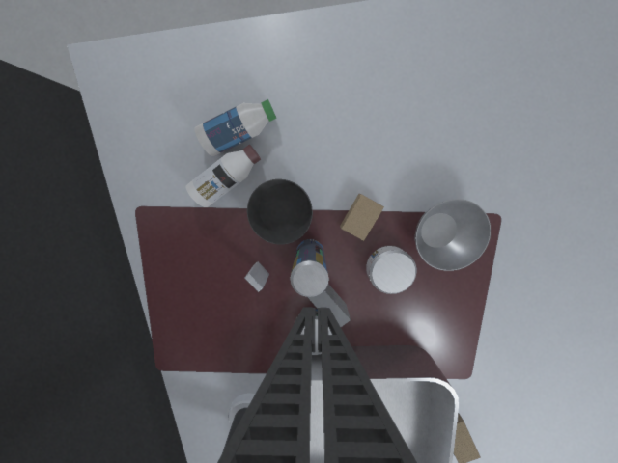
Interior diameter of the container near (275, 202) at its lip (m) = 0.104
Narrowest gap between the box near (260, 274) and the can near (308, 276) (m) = 0.066
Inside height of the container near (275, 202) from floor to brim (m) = 0.053
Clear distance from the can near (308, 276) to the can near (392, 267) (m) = 0.084
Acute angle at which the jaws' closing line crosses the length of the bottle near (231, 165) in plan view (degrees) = 34
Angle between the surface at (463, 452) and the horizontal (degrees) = 0
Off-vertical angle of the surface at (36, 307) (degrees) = 0
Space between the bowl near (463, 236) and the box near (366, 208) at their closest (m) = 0.062
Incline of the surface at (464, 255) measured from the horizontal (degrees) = 60
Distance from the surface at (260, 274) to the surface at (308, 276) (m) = 0.140
